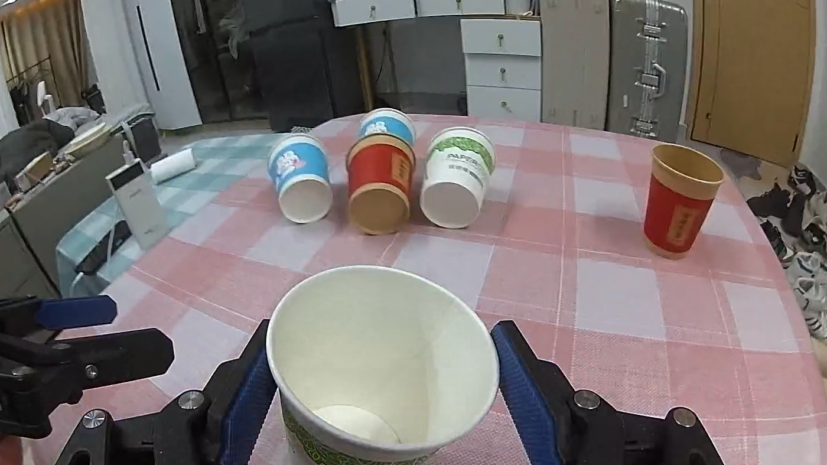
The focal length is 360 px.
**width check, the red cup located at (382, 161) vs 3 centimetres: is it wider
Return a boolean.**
true

